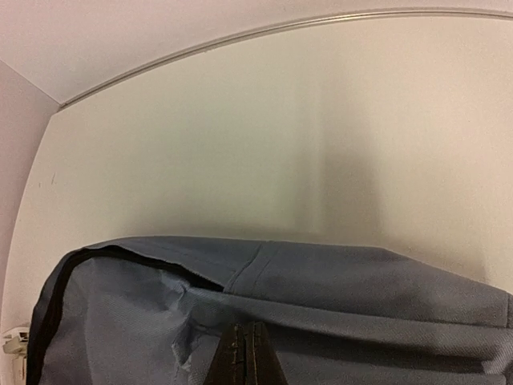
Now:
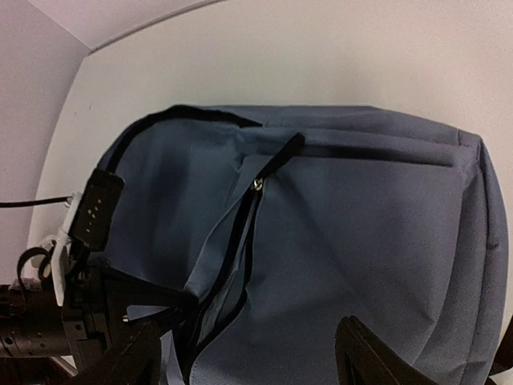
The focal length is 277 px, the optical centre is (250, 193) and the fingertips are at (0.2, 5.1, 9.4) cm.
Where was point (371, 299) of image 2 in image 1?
out of view
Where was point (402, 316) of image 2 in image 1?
out of view
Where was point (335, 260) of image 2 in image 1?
out of view
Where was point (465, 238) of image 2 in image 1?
out of view
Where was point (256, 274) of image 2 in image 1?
out of view
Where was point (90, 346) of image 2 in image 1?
out of view
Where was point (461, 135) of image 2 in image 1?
[510, 307]
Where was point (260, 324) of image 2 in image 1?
out of view
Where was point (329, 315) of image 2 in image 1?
out of view
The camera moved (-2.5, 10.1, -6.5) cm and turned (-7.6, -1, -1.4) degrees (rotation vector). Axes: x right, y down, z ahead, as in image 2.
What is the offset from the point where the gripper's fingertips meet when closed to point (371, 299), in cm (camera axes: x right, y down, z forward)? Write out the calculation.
Match in image 1: out of view, so can't triangulate
Depth by eye ~ 15.8 cm
Right of the camera ~ 7.8 cm
Down from the camera ~ 6.9 cm
Offset = (right, down, depth) - fingertips = (7.8, 6.9, 15.8) - (0.2, 5.1, 9.4) = (7.6, 1.8, 6.4) cm
Between the fingers? no
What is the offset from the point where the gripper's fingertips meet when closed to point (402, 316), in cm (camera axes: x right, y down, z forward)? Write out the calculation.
Match in image 1: out of view, so can't triangulate
Depth by eye ~ 14.6 cm
Right of the camera ~ 9.7 cm
Down from the camera ~ 7.8 cm
Offset = (right, down, depth) - fingertips = (9.7, 7.8, 14.6) - (0.2, 5.1, 9.4) = (9.5, 2.7, 5.2) cm
Between the fingers? no
